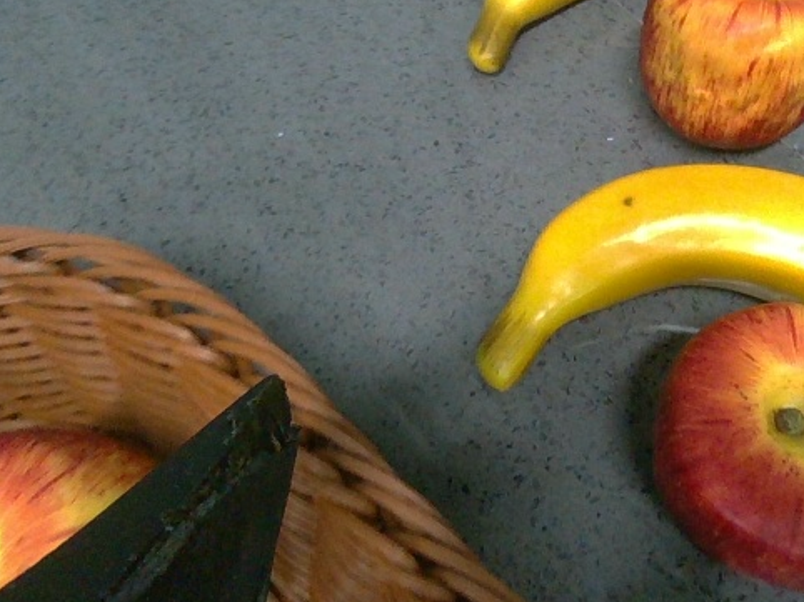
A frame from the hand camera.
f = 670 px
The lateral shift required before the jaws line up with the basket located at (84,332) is 11.8 centimeters left.
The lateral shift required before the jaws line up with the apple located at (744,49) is 6.9 centimeters right.
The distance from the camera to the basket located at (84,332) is 17.6 centimeters.
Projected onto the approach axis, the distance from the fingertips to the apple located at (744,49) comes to 13.1 centimeters.
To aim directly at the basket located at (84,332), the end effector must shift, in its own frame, down.
